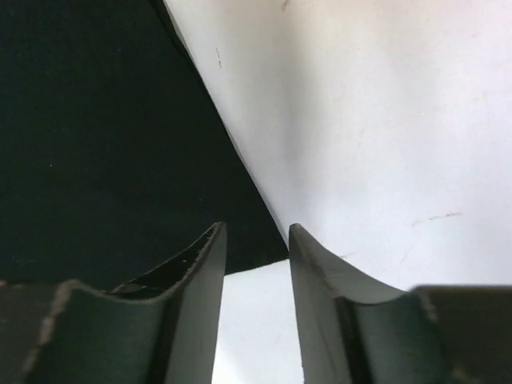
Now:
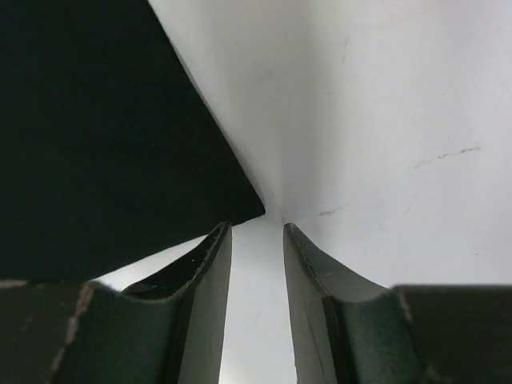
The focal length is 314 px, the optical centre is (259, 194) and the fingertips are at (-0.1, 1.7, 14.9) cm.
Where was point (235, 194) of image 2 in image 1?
[266, 241]
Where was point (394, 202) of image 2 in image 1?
[394, 251]
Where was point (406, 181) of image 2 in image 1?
[404, 235]
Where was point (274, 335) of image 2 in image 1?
[289, 356]
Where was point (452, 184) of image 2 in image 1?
[439, 239]
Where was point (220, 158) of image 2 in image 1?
[255, 212]
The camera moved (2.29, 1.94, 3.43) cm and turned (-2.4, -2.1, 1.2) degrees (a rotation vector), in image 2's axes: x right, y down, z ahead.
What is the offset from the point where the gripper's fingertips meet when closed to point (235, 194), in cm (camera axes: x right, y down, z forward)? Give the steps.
Match in image 1: (266, 241)
Lens distortion: small
Corrected for the turn = (266, 241) rotated by (2.4, 2.1, -1.2) degrees = (278, 227)
Shift in x = 278 - 235 = 43 px
Pixels from centre = 278 - 259 = 19 px
Depth = (focal length · move right - pixels from centre · move ahead) / shift = (314 · 2.29 - 19 · 3.43) / 43 = (719.06 - 65.17) / 43 = 653.89 / 43 = 15.2 cm
Right of the camera = (x - centre x) · depth / focal length = (235 - 259) · 15.2 / 314 = -1.2 cm
Down from the camera = (y - centre y) · depth / focal length = (194 - 194) · 15.2 / 314 = 0.0 cm
From the fingertips = (right, down, depth) - fingertips = (-1.2, 0.0, 15.2) - (-0.1, 1.7, 14.9) = (-1.1, -1.7, 0.3) cm
Would closing now pinch that exact spot? maybe
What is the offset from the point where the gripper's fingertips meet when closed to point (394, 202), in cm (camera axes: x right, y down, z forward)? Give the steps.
Match in image 1: (394, 251)
Lens distortion: small
Corrected for the turn = (394, 251) rotated by (2.4, 2.1, -1.2) degrees = (408, 235)
Shift in y = 235 - 202 = 33 px
Pixels from centre = 235 - 194 = 41 px
Depth = (focal length · move down - pixels from centre · move ahead) / shift = (314 · 1.94 - 41 · 3.43) / 33 = (609.16 - 140.63) / 33 = 468.53 / 33 = 14.2 cm
Right of the camera = (x - centre x) · depth / focal length = (394 - 259) · 14.2 / 314 = 6.1 cm
Down from the camera = (y - centre y) · depth / focal length = (202 - 194) · 14.2 / 314 = 0.4 cm
From the fingertips = (right, down, depth) - fingertips = (6.1, 0.4, 14.2) - (-0.1, 1.7, 14.9) = (6.2, -1.3, -0.7) cm
Would closing now pinch that exact spot? no
